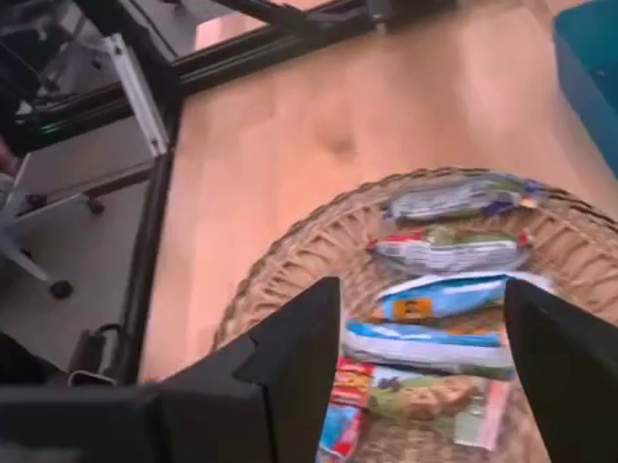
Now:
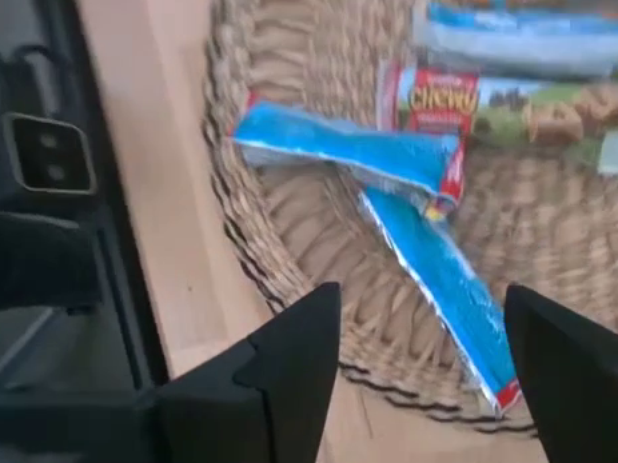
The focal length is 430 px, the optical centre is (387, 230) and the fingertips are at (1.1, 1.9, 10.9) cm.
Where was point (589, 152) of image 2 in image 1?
[446, 426]
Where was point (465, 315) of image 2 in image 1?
out of view
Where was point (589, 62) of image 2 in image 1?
[442, 362]
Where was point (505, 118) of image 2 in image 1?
[387, 396]
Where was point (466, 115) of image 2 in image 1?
[363, 392]
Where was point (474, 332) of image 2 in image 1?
out of view
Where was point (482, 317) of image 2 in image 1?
out of view
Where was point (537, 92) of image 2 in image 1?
[410, 379]
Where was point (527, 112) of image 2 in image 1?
[402, 394]
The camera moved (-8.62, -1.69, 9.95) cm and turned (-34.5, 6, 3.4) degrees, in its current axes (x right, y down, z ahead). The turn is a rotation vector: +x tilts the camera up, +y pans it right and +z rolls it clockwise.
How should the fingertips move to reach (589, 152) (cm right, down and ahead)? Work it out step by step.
Same point in image 1: (446, 426)
Lens distortion: small
Without the rotation = (446, 426) rotated by (34.5, -6, -3.4) degrees = (400, 151)
Disparity in x = 400 - 589 = -189 px
Pixels from centre = 400 - 387 = 13 px
Depth = (focal length * move right - pixels from centre * move ahead) / disparity = (430 * (-8.62) - 13 * 9.95) / (-189) = (-3706.6 - 129.35) / (-189) = -3835.95 / (-189) = 20.3 cm
Right of the camera = (x - centre x) * depth / focal length = (589 - 387) * 20.3 / 430 = 9.5 cm
Down from the camera = (y - centre y) * depth / focal length = (152 - 230) * 20.3 / 430 = -3.7 cm
Offset = (right, down, depth) - fingertips = (9.5, -3.7, 20.3) - (1.1, 1.9, 10.9) = (8.4, -5.6, 9.4) cm
Between the fingers? no
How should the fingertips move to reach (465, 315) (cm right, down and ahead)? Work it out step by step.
Same point in image 1: out of view, so can't triangulate
Estimated depth: about 20.8 cm
Right of the camera = (x - centre x) * depth / focal length = (465 - 387) * 20.8 / 430 = 3.8 cm
Down from the camera = (y - centre y) * depth / focal length = (315 - 230) * 20.8 / 430 = 4.1 cm
Offset = (right, down, depth) - fingertips = (3.8, 4.1, 20.8) - (1.1, 1.9, 10.9) = (2.7, 2.2, 9.9) cm
Between the fingers? no
